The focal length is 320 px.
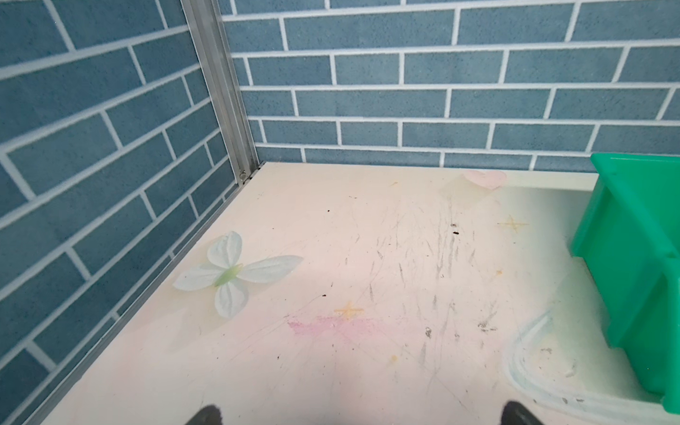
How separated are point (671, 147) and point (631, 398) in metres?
0.365

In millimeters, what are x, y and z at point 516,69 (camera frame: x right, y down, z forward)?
(218, -162, 390)

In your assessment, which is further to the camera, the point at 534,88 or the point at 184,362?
the point at 534,88

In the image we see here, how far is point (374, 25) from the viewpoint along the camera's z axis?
407 mm

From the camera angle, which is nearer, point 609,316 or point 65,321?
point 609,316

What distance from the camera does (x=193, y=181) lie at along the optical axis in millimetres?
448

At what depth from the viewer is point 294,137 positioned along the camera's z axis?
20.53 inches

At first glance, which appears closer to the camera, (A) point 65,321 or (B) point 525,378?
(B) point 525,378

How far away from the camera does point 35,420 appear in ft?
0.743

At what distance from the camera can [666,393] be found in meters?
0.154

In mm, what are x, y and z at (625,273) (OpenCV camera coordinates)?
(201, 40, 210)

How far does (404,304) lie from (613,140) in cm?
36.8

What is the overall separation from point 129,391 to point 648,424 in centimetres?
34.0

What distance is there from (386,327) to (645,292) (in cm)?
16.8

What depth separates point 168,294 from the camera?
30.7cm

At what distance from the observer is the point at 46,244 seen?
0.283m

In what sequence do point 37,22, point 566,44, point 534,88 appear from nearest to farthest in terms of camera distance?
point 37,22 < point 566,44 < point 534,88

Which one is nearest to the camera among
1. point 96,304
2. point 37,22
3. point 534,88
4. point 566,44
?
point 37,22

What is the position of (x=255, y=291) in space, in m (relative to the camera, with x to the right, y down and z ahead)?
(-0.076, 0.069, 0.296)

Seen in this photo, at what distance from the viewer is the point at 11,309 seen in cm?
26.0

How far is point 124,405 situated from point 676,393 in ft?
1.098

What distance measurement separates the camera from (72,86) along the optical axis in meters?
0.304

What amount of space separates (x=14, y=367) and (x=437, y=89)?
0.494m
